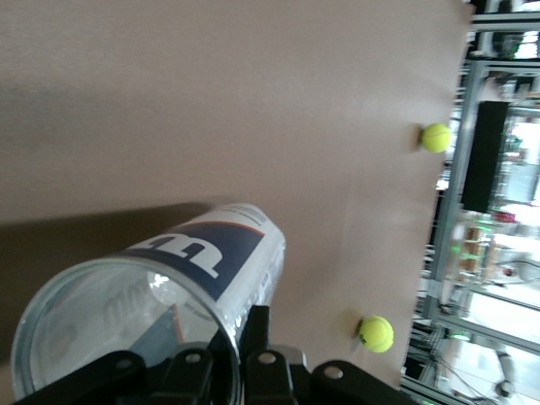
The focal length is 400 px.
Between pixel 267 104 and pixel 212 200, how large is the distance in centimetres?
10.6

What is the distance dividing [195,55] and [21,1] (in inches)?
4.59

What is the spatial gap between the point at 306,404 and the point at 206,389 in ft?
0.093

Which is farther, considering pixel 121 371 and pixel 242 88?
pixel 242 88

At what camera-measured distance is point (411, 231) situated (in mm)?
1047

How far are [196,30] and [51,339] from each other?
0.216 metres

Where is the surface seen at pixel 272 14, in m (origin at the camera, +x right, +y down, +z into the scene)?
(0.002, -0.165, 0.346)

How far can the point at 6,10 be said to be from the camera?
17.7 centimetres

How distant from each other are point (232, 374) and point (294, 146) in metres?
0.321

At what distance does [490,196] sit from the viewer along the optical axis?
176.4cm

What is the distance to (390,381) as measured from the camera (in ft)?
3.966

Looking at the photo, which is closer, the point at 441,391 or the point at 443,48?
the point at 443,48

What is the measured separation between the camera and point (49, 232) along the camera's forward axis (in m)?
0.216

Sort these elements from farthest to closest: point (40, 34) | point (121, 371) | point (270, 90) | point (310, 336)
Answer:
1. point (310, 336)
2. point (270, 90)
3. point (40, 34)
4. point (121, 371)

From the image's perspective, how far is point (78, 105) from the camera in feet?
0.705

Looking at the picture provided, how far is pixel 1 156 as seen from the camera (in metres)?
0.188

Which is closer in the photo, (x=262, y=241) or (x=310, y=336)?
(x=262, y=241)

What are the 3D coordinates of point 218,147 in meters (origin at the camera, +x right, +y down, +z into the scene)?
(-0.041, -0.044, 0.321)

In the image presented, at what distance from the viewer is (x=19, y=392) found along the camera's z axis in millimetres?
143

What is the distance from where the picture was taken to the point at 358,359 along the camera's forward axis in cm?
83.1

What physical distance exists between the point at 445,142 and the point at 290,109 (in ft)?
2.045

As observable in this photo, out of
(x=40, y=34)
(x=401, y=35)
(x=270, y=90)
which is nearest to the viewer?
(x=40, y=34)

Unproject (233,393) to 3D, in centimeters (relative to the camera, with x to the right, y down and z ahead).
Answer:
(-1.1, 6.0, 12.7)
